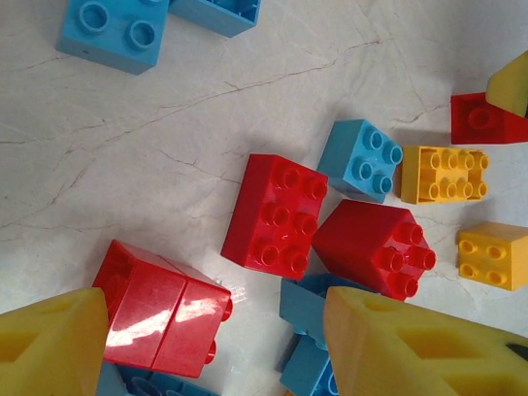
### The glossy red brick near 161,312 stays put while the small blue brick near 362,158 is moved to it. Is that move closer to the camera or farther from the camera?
closer

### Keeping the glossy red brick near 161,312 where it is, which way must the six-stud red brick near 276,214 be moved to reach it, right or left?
left

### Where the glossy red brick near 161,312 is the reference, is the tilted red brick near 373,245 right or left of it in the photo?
right

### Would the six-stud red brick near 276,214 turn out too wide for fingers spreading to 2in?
no

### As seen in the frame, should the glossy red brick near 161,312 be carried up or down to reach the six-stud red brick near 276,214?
up

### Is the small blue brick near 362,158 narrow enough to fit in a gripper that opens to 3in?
yes

